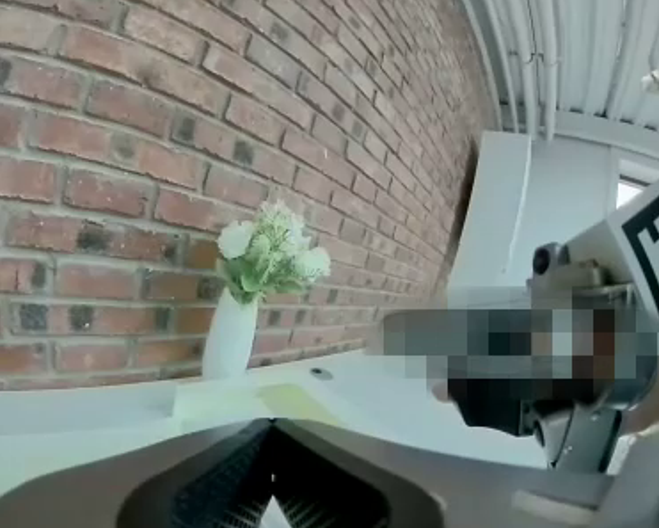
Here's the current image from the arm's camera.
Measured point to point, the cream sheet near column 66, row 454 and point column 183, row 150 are 41 centimetres apart.
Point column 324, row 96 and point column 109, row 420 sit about 67 centimetres from each other.
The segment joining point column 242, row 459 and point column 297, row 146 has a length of 51 centimetres.
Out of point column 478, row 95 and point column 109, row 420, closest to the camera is point column 109, row 420.
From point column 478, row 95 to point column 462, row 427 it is 178 centimetres.
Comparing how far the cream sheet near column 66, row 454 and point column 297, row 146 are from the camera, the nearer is the cream sheet near column 66, row 454.
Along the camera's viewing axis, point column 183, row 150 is 33 centimetres out.
